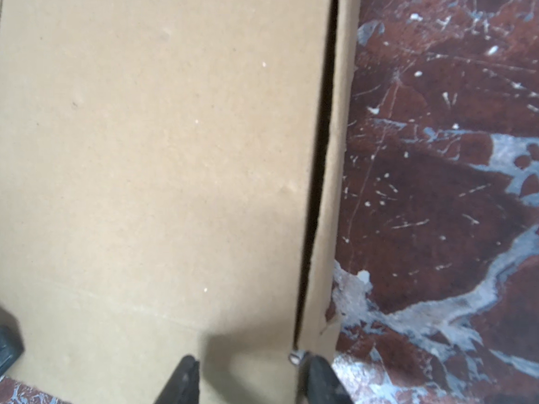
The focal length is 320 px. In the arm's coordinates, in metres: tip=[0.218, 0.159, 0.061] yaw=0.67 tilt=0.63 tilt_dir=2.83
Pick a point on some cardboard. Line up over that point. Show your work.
Cardboard: at (174, 32)
Going straight down, the gripper lands at: (248, 367)
Gap right in the picture ≈ -0.026 m
Gap up in the picture ≈ 0.102 m
Picture right, in the arm's axes = (cos(yaw), sin(yaw)) = (cos(0.67), sin(0.67)) = (0.784, 0.621)
Picture up, in the arm's axes = (-sin(yaw), cos(yaw)) = (-0.621, 0.784)
Move = gap right · picture right + gap up · picture up = -0.026 · (0.784, 0.621) + 0.102 · (-0.621, 0.784) = (-0.084, 0.064) m
New position = tip + move = (0.218, 0.159) + (-0.084, 0.064) = (0.134, 0.223) m
Length of the move = √((-0.084)² + 0.064²) = 0.106 m
Lined up before the move (within 0.02 m)? 0.106 ≥ 0.02, so no
